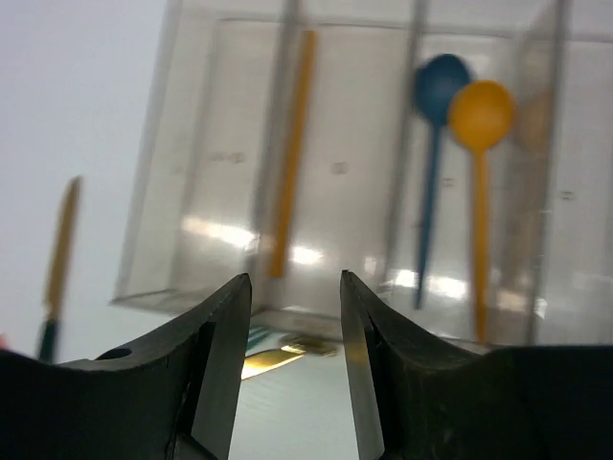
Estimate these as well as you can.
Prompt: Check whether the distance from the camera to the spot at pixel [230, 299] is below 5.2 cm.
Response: No.

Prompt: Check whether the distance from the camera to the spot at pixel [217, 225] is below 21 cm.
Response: No.

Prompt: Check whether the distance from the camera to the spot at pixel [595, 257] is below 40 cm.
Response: Yes.

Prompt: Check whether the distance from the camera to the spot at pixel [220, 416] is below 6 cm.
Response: No.

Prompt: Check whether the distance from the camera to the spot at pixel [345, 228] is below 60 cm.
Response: Yes.

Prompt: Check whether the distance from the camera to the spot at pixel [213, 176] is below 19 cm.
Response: No.

